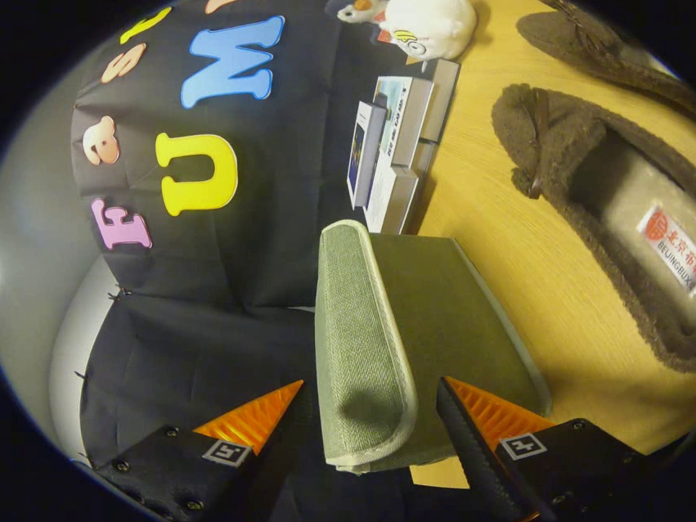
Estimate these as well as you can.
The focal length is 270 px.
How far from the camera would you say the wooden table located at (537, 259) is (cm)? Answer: 20.1 cm
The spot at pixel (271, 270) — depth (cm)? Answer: 104.9 cm
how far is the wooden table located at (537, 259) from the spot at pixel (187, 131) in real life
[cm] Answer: 95.4 cm
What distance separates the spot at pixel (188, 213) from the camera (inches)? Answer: 33.6 in
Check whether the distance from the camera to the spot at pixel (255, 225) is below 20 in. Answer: no
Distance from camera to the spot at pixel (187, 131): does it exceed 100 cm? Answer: no
